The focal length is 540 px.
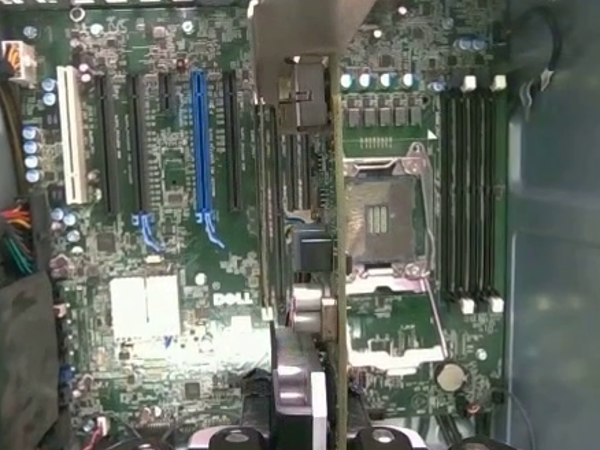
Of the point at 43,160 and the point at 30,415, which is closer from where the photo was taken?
the point at 30,415

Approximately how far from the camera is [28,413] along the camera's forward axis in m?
0.289

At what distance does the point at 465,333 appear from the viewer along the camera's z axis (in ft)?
1.259

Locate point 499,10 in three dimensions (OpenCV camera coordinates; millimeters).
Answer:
(132, -143, 364)

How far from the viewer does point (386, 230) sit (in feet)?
1.211

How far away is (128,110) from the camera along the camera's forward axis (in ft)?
1.132

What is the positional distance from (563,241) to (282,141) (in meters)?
0.179

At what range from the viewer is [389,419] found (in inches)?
15.17

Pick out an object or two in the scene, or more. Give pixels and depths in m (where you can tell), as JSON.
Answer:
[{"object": "processor socket", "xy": [385, 218], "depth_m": 0.368}, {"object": "gpu", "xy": [303, 267]}]

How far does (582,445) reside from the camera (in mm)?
294

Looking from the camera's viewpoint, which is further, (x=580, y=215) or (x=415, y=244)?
(x=415, y=244)

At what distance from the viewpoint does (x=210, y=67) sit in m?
0.348

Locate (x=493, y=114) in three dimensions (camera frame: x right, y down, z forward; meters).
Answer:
(0.129, -0.074, 0.366)

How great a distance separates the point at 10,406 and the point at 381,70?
0.973 feet

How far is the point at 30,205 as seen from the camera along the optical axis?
0.323m

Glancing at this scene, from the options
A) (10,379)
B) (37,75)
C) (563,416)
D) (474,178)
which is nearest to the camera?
(10,379)

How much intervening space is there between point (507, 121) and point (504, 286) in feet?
0.373

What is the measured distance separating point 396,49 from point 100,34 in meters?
0.192
